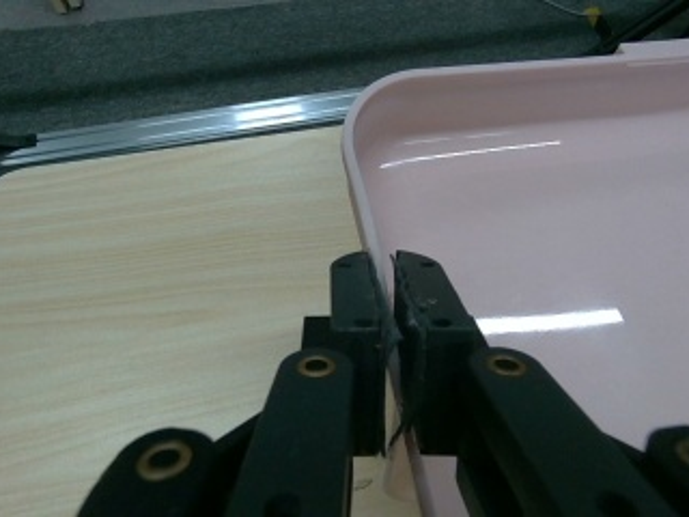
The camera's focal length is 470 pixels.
which one closer to camera, the surface at 130,50 or the surface at 5,399?
surface at 5,399

Does the surface at 537,31 or the surface at 616,110 sit farther from the camera?
surface at 537,31

Estimate the distance that separates the surface at 537,31 and the surface at 147,378. (in millimetres) Number only.
1450

Does the surface at 171,403 fall at a range of less than 100 mm from the camera? Write 1 for yes and 0 for no.
0

How far is the surface at 147,378 from me, looking through this camera? (in millimetres) Number only.
225

What depth does the camera see the surface at 44,479 at? (in millimetres) Number only.
204

